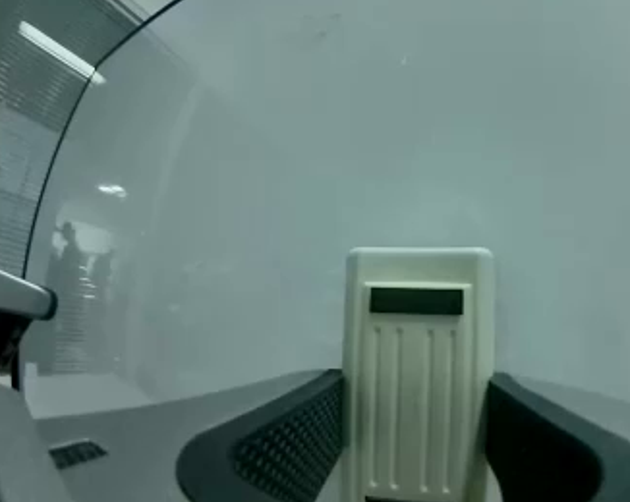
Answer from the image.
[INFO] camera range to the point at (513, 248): 108 mm
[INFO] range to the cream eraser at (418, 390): 90 mm
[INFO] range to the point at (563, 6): 106 mm
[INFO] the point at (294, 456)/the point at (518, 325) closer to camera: The point at (294, 456)
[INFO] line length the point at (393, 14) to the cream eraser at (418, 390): 240 mm
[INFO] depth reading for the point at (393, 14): 174 mm
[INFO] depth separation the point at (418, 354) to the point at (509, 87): 28 mm
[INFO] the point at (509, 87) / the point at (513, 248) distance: 93 mm
